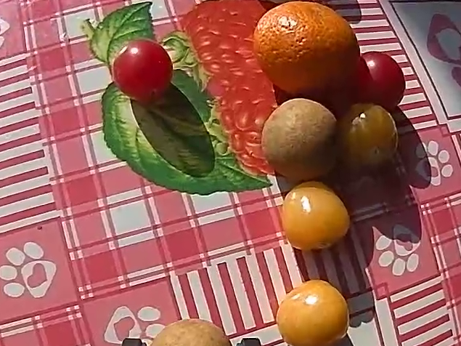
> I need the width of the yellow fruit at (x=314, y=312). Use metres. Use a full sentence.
Side to side, the width of the yellow fruit at (x=314, y=312) is about 0.022 m.
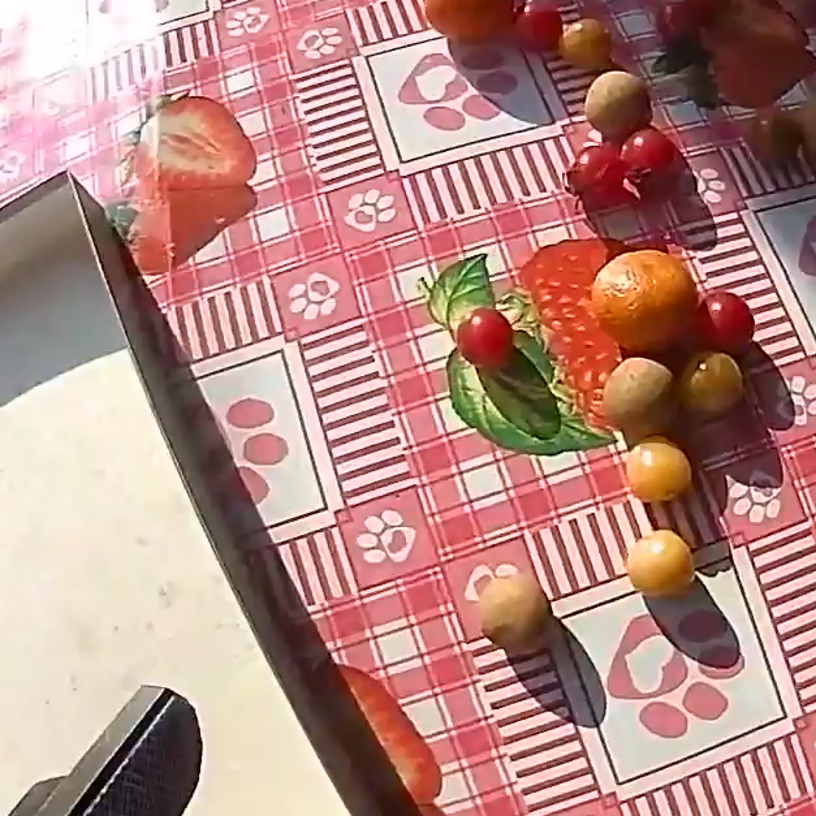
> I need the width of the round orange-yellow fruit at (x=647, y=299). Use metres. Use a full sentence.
Side to side, the width of the round orange-yellow fruit at (x=647, y=299) is about 0.037 m.
